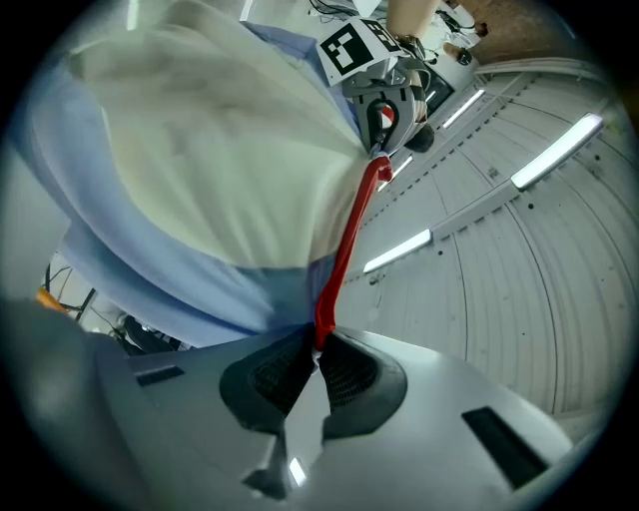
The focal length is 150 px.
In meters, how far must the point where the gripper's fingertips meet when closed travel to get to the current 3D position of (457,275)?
1.804

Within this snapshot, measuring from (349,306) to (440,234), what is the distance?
203.8 cm

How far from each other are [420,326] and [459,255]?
2.888 ft

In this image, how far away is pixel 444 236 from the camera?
61.53 inches

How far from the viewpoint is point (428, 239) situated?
54.20 inches

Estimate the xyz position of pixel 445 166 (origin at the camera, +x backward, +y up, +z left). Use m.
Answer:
(-1.933, 1.497, -2.185)

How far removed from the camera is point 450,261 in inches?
53.32

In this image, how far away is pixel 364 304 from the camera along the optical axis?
8.063 feet

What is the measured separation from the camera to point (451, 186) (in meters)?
1.699

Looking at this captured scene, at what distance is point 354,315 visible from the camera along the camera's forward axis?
2.541m

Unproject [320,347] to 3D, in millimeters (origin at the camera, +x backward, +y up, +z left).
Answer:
(-97, -68, -1)

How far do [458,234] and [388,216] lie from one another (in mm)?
1885

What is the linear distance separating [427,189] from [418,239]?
1.478 metres

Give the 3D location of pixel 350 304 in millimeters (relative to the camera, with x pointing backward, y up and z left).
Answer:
(-2865, -1047, -622)

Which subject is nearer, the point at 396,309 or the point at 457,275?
the point at 457,275

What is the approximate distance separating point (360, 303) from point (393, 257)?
1.188m

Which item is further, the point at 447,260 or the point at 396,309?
the point at 396,309

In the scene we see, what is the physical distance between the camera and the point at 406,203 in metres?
2.695

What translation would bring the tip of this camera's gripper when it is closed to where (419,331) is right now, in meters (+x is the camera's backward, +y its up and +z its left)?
(-1.200, -0.788, -1.064)

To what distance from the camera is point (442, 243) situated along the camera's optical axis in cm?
155.6

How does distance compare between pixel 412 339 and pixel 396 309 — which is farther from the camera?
pixel 396 309

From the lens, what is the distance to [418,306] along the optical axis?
4.883 feet

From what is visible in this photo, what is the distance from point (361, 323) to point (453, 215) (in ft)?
6.596
